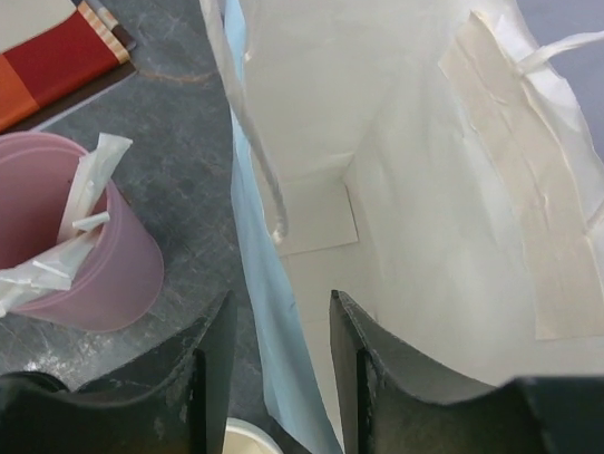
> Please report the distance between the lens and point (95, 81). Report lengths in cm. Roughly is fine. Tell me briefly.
About 45 centimetres.
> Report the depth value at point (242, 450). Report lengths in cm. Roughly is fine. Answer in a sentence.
Its depth is about 23 centimetres.
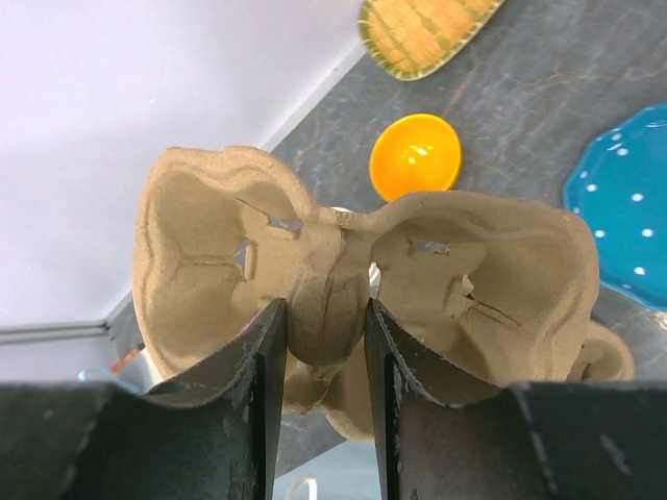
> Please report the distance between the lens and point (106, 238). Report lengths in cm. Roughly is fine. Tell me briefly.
About 73 centimetres.
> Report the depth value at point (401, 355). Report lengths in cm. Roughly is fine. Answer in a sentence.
Its depth is about 9 centimetres.
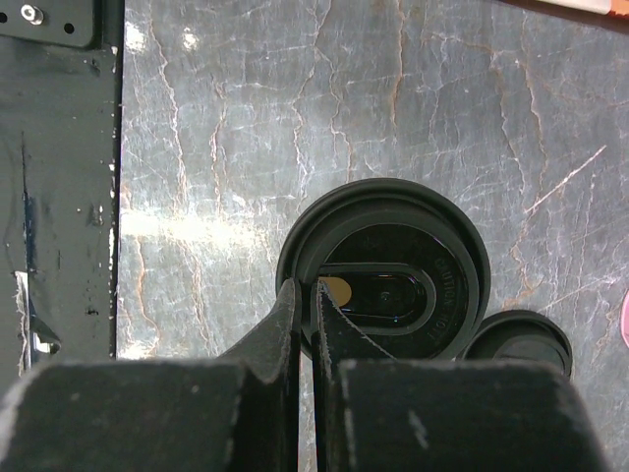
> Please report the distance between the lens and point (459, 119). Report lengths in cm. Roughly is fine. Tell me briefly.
About 26 centimetres.
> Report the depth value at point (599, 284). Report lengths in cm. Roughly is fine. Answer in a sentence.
Its depth is about 29 centimetres.
